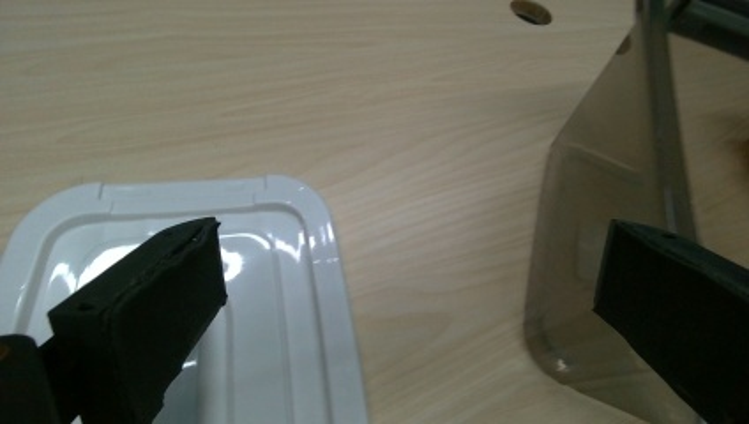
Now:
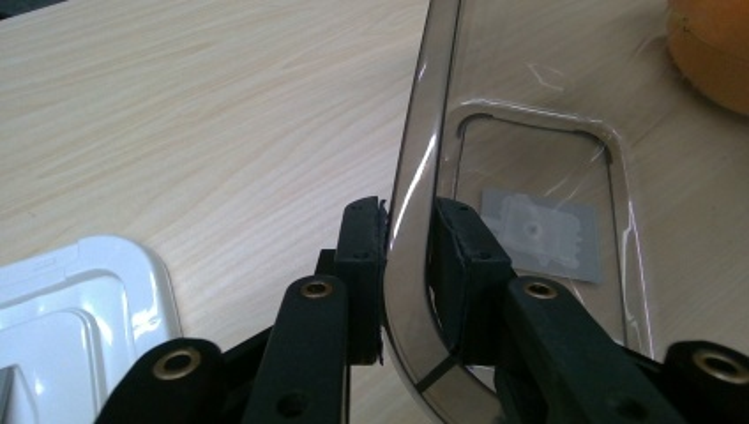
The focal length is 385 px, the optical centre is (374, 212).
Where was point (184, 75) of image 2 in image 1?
[349, 62]
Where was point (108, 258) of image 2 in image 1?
[291, 197]
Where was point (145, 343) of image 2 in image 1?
[323, 276]
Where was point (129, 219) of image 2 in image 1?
[300, 170]
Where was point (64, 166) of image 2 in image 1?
[244, 111]
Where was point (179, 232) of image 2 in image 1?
[343, 192]
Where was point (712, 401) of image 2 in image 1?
on the gripper
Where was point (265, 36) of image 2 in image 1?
[418, 49]
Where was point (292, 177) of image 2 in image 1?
[440, 172]
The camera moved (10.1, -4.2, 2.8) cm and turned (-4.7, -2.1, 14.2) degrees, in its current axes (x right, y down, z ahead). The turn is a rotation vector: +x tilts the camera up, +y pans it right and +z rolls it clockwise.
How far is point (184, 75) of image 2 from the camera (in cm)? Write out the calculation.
In image 1: (349, 62)
Lens distortion: small
Corrected for the turn = (349, 62) rotated by (4.7, 2.1, -14.2) degrees = (321, 35)
Disparity in x = 321 - 184 = 137 px
Pixels from centre = 321 - 374 = -53 px
Depth = (focal length · move right - pixels from centre · move ahead) / disparity = (385 · 10.1 - (-53) · 2.8) / 137 = (3888.5 - (-148.4)) / 137 = 4036.9 / 137 = 29.5 cm
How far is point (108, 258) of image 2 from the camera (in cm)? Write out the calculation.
In image 1: (291, 197)
Lens distortion: small
Corrected for the turn = (291, 197) rotated by (4.7, 2.1, -14.2) degrees = (300, 185)
Disparity in x = 300 - 108 = 192 px
Pixels from centre = 300 - 374 = -74 px
Depth = (focal length · move right - pixels from centre · move ahead) / disparity = (385 · 10.1 - (-74) · 2.8) / 192 = (3888.5 - (-207.2)) / 192 = 4095.7 / 192 = 21.3 cm
